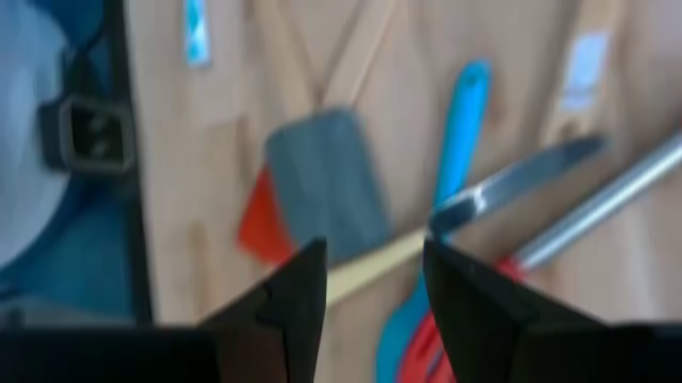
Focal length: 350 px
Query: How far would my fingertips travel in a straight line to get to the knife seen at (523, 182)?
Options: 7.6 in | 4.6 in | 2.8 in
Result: 4.6 in
